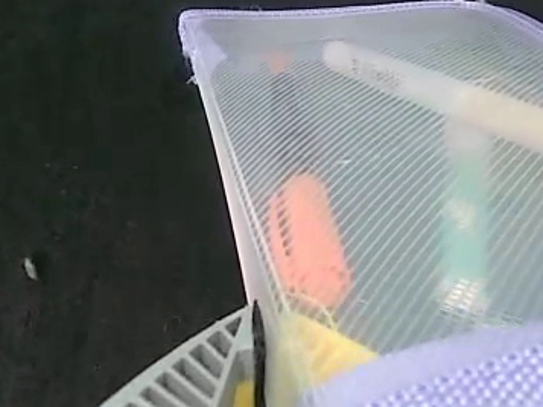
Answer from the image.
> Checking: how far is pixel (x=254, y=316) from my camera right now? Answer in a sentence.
Measured from the camera, pixel (x=254, y=316) is 11.9cm away.
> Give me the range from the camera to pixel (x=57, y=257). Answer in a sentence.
Pixel (x=57, y=257) sits 27.2cm from the camera.
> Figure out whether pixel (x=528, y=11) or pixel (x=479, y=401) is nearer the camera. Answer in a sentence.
When pixel (x=479, y=401) and pixel (x=528, y=11) are compared by distance to the camera, the closer is pixel (x=479, y=401).
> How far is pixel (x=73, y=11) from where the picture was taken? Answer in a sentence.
From the viewpoint of this photo, pixel (x=73, y=11) is 26.7cm away.
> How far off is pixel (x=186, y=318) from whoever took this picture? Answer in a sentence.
Along the camera's viewing axis, pixel (x=186, y=318) is 27.4cm out.
